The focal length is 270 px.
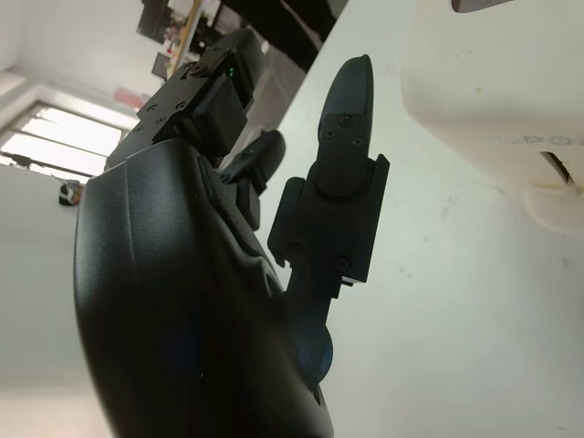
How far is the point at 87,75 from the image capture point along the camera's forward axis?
3069 mm

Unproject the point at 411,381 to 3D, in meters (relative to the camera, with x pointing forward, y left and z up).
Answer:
(0.258, -0.120, -0.162)

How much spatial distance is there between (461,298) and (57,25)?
12.967 feet

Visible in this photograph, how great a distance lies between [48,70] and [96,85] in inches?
19.07

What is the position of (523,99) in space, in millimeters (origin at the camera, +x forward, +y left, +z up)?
(96, -86, 41)

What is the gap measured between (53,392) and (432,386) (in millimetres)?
2220

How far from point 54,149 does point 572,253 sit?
4.055 metres

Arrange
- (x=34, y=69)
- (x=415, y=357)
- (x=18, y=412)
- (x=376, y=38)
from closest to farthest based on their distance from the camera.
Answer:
(x=415, y=357) → (x=376, y=38) → (x=18, y=412) → (x=34, y=69)

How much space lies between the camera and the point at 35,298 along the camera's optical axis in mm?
1805

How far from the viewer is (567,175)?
12.5 centimetres

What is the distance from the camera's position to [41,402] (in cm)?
152.7

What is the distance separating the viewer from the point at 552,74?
0.089 metres

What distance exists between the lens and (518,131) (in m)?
0.102

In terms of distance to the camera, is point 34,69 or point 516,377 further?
point 34,69

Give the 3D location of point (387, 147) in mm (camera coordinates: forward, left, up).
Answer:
(344, -130, 82)

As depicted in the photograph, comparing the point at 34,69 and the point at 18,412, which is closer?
the point at 18,412

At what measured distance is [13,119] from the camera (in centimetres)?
296.0

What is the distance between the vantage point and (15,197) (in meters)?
2.123

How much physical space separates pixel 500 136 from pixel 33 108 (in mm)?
4528

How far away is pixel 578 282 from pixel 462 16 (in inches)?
7.62

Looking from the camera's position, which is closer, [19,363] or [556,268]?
[556,268]

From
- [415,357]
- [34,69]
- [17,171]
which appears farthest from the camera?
[34,69]

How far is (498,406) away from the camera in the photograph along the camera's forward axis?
0.200 metres
